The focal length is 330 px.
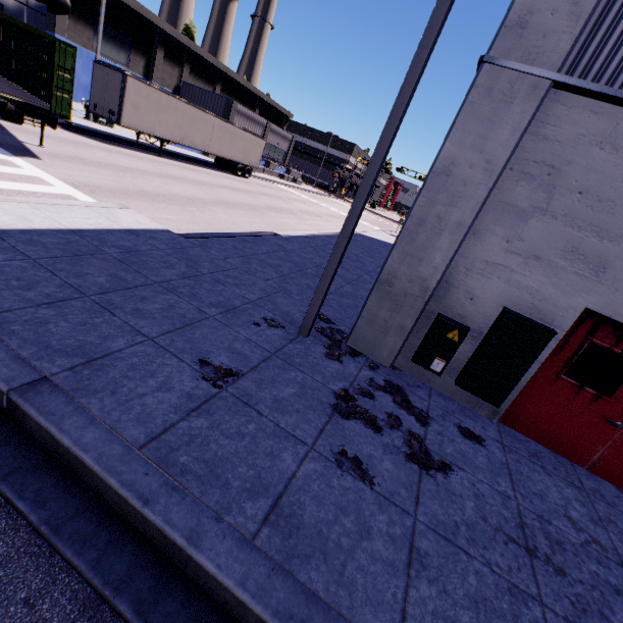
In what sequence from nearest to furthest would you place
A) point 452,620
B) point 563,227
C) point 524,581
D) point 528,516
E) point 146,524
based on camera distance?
1. point 146,524
2. point 452,620
3. point 524,581
4. point 528,516
5. point 563,227

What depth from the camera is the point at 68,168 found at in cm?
1114

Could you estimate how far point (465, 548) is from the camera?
3307mm

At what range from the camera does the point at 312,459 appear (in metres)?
3.55

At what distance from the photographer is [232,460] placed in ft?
10.4

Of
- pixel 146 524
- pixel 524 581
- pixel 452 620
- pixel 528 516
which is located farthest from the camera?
pixel 528 516

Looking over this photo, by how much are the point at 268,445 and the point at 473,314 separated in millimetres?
4092

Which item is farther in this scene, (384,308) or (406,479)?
(384,308)

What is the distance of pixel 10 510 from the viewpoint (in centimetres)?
239

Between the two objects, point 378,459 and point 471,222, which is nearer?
point 378,459

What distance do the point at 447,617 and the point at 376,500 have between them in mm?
988

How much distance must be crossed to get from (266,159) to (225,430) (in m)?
47.6

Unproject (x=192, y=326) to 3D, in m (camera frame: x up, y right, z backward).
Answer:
(-0.23, -1.81, -4.92)

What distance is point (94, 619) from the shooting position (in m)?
2.08

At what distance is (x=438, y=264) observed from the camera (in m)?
5.44

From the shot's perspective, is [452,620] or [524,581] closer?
[452,620]

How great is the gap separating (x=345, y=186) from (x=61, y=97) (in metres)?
64.9

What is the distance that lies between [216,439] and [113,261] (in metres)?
4.25

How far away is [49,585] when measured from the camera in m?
2.13

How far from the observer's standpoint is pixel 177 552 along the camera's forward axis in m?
2.41

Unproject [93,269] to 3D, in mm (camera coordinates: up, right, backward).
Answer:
(695, -3598, -5303)

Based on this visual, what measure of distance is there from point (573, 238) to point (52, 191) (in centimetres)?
1164

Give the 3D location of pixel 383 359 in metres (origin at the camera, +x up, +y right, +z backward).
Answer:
(-0.90, 1.36, -6.19)
